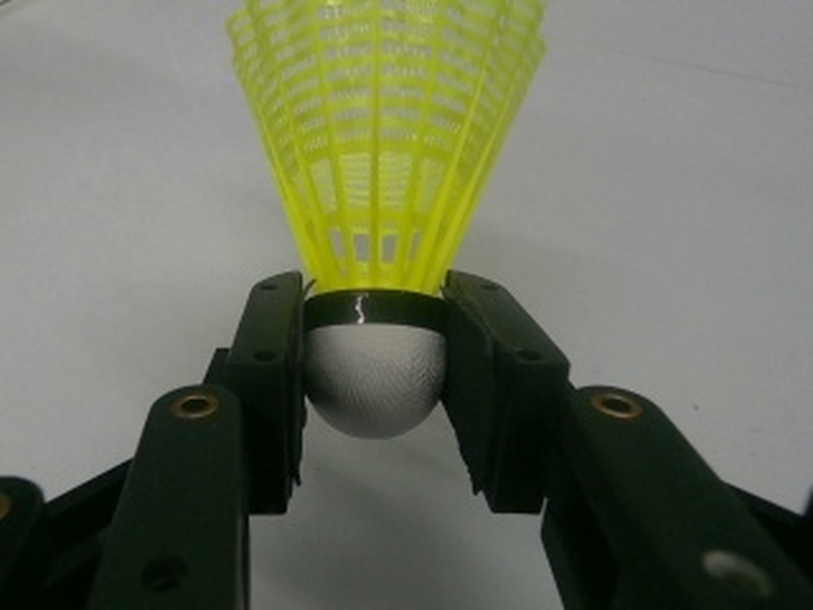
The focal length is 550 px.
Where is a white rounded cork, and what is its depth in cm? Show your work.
Pixel: (372, 382)
Opposite edges: (376, 324), (376, 438)
Size in the image = 438 - 324 = 114 px
Actual size ≈ 2.0 cm
Depth = focal length · actual size / size in the image = 550 · 2.0 / 114 = 9.6 cm
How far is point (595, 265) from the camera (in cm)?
17.2
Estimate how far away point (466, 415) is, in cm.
8.8
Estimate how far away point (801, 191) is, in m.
0.19
